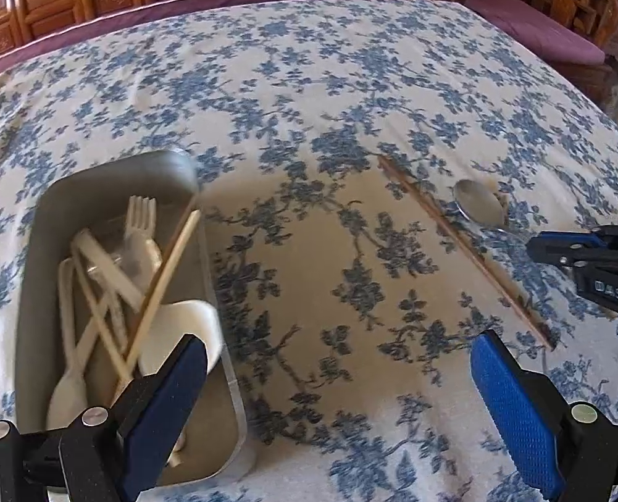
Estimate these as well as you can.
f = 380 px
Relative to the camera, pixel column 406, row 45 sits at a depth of 47.2 cm.
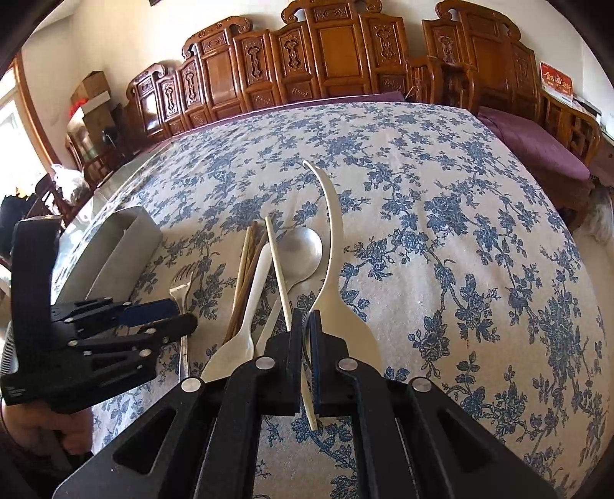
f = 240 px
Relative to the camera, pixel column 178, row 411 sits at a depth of 5.2 cm.
